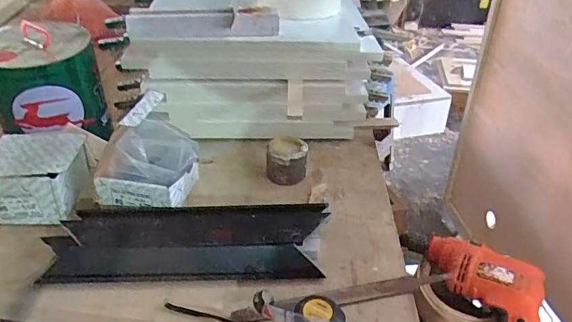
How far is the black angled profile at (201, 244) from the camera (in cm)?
67.2
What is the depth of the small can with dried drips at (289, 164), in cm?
83.7
